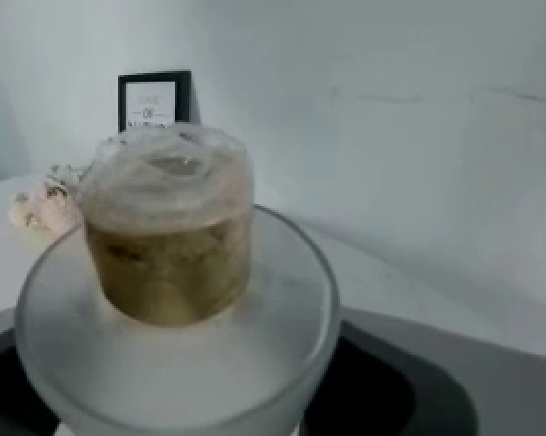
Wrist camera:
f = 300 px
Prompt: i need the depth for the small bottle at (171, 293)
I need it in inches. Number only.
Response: 3.1

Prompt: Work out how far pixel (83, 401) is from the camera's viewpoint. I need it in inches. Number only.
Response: 2.4

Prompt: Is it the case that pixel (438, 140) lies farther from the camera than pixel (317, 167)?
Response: No.

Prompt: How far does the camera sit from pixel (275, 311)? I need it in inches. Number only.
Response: 3.7

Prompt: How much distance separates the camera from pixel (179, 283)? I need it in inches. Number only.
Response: 3.1

